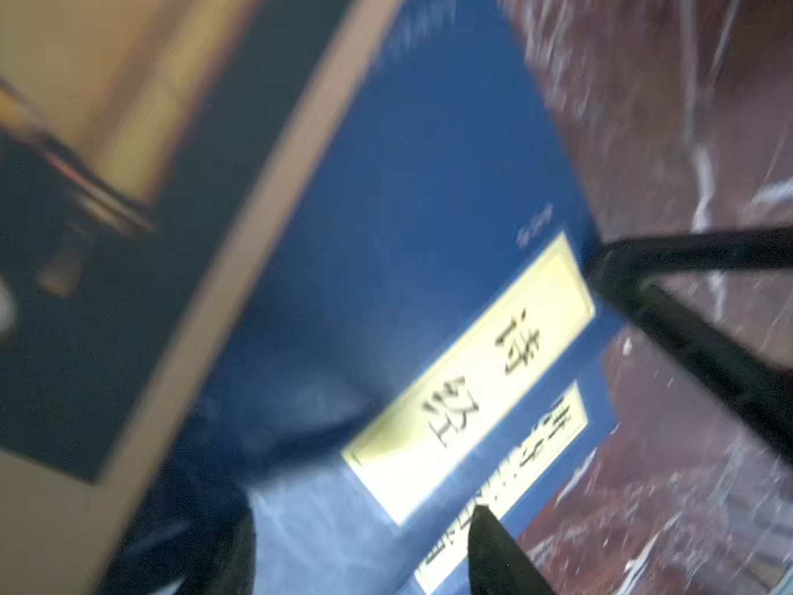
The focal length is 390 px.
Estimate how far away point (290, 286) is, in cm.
8.8
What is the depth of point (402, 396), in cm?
10.6
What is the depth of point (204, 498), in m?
0.090
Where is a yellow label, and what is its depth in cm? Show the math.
Position in the image: (403, 456)
Endpoints: (369, 491), (582, 278)
Size in the image = sqrt((582 - 369)**2 + (491 - 278)**2) = 301 px
Physical size ~ 9.1 cm
Distance from the camera = focal length * physical size / size in the image = 390 * 9.1 / 301 = 11.8 cm
